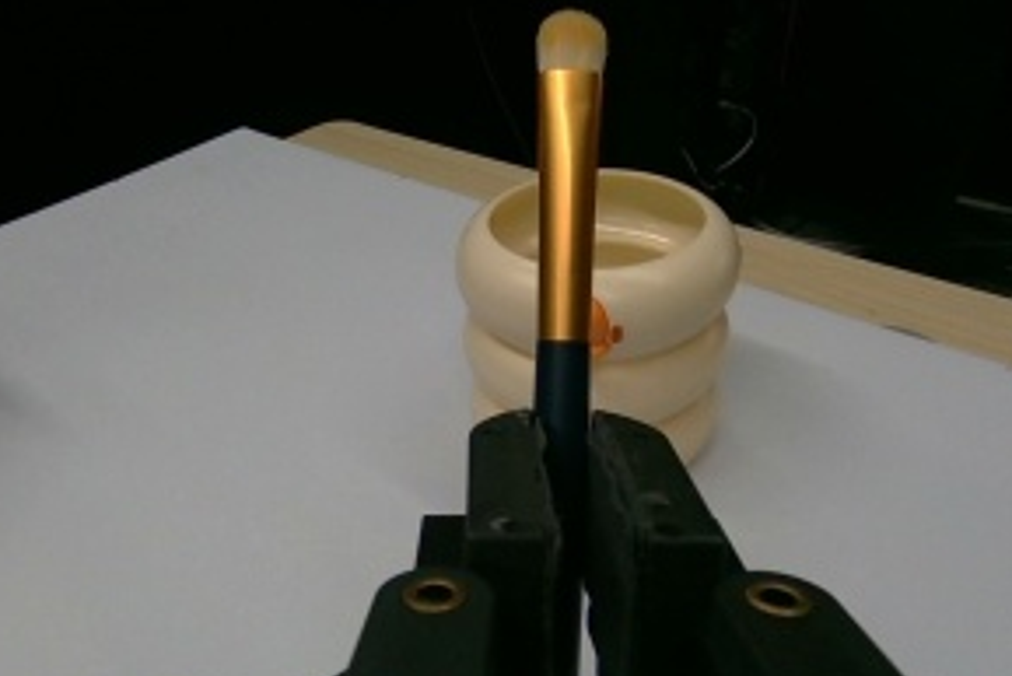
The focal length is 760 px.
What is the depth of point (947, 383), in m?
0.335
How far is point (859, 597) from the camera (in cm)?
25.5
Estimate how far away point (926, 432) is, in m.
0.312
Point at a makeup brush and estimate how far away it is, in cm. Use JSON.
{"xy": [572, 36], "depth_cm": 8.0}
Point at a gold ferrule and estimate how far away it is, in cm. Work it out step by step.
Location: (565, 85)
Opposite edges: (570, 71), (570, 341)
Span in pixels = 341 − 71 = 270 px
Real span ≈ 2.9 cm
Depth = focal length × real span / span in pixels = 760 × 2.9 / 270 = 8.2 cm
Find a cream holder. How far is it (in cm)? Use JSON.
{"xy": [649, 359], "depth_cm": 25.9}
